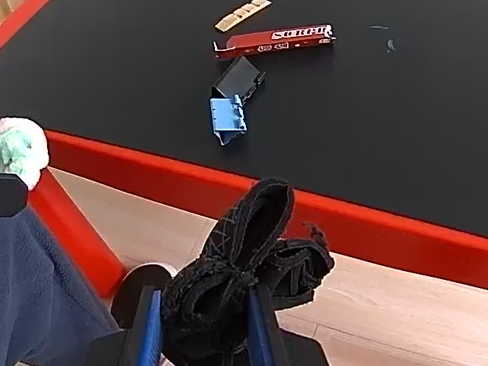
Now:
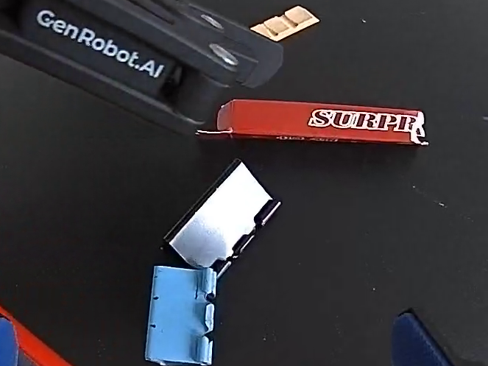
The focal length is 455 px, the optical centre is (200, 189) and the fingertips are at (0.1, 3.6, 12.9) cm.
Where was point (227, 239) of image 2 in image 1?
[243, 87]
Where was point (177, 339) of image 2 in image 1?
[228, 121]
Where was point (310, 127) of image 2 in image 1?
[273, 39]
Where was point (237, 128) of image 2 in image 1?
[236, 46]
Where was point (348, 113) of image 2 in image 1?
[290, 31]
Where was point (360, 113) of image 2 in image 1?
[296, 30]
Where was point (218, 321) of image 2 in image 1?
[246, 118]
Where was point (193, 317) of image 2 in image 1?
[234, 114]
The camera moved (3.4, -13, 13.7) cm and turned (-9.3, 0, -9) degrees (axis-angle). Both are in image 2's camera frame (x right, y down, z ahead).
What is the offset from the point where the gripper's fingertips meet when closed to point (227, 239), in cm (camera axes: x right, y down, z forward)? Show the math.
Match in image 1: (243, 87)
Lens distortion: small
Without the rotation = (243, 87) rotated by (9.3, 0, 9) degrees = (267, 15)
Disparity in y = 15 - 239 = -224 px
Pixels from centre = 15 - 189 = -174 px
Depth = (focal length × move down - pixels from centre × move ahead) / disparity = (455 × (-13) - (-174) × 13.7) / (-224) = (-5915 - (-2383.8)) / (-224) = -3531.2 / (-224) = 15.8 cm
Right of the camera = (x - centre x) × depth / focal length = (227 - 200) × 15.8 / 455 = 0.9 cm
Down from the camera = (y - centre y) × depth / focal length = (239 - 189) × 15.8 / 455 = 1.7 cm
From the fingertips = (right, down, depth) - fingertips = (0.9, 1.7, 15.8) - (0.1, 3.6, 12.9) = (0.8, -1.9, 2.9) cm
Between the fingers? no
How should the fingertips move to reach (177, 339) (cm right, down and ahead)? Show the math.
Match in image 1: (228, 121)
Lens distortion: small
Without the rotation = (228, 121) rotated by (9.3, 0, 9) degrees = (246, 49)
Disparity in y = 49 - 339 = -290 px
Pixels from centre = 49 - 189 = -140 px
Depth = (focal length × move down - pixels from centre × move ahead) / disparity = (455 × (-13) - (-140) × 13.7) / (-290) = (-5915 - (-1918)) / (-290) = -3997 / (-290) = 13.8 cm
Right of the camera ≈ -0.7 cm
Down from the camera ≈ 4.7 cm
From the fingertips = (right, down, depth) - fingertips = (-0.7, 4.7, 13.8) - (0.1, 3.6, 12.9) = (-0.8, 1.1, 0.9) cm
Between the fingers? maybe
